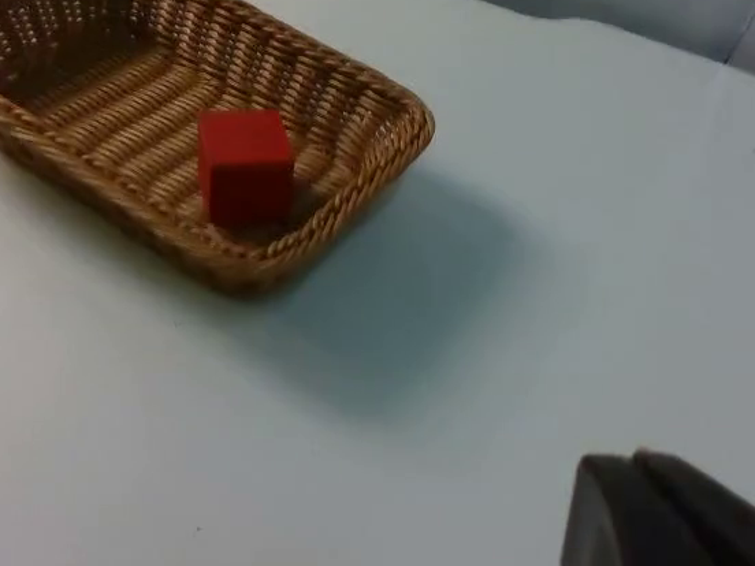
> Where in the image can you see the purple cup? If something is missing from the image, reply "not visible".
not visible
> Point to the cube, then give the depth in metres. If something is missing from the image, reply "not visible".
(245, 162), 0.492 m
